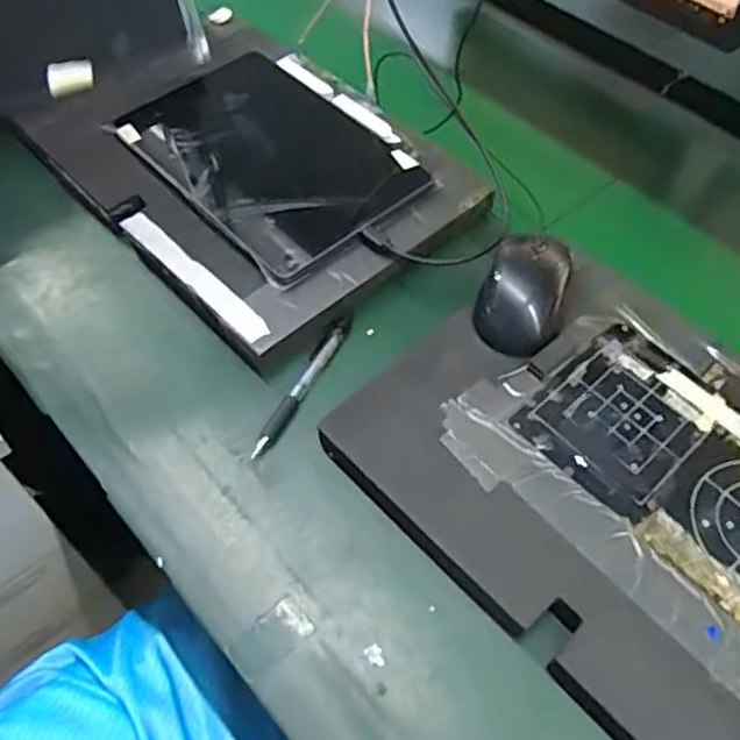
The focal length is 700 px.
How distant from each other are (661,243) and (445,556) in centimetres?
38.0

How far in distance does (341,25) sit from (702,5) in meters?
0.438

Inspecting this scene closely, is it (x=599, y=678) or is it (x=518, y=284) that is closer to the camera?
(x=599, y=678)

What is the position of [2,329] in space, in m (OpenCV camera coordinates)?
(-0.284, -0.031, 0.540)

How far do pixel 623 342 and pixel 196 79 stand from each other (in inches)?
18.09

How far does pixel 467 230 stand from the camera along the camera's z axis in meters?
0.610

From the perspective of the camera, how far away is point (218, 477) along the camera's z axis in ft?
1.549

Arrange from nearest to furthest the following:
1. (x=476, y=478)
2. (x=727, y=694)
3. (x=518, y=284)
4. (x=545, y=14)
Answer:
(x=727, y=694)
(x=476, y=478)
(x=518, y=284)
(x=545, y=14)

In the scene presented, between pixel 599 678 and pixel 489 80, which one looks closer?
pixel 599 678

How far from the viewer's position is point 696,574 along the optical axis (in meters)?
0.417

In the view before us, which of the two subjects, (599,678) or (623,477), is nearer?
(599,678)

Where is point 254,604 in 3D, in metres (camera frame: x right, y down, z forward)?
(-0.071, 0.144, 0.428)

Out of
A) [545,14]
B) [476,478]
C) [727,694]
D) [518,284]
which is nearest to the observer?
[727,694]

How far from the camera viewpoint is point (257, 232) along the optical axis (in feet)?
1.804

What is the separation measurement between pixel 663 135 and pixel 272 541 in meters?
0.683

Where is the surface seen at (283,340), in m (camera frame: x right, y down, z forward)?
(-0.064, -0.022, 0.514)

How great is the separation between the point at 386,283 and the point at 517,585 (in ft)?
0.824

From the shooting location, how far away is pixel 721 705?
37.6 cm

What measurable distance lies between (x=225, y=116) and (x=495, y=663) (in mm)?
501

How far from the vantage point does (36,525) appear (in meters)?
0.772

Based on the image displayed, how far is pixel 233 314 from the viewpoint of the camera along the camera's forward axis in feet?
1.701

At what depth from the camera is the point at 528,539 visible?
0.429 metres

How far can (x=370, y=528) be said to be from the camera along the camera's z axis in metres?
0.457
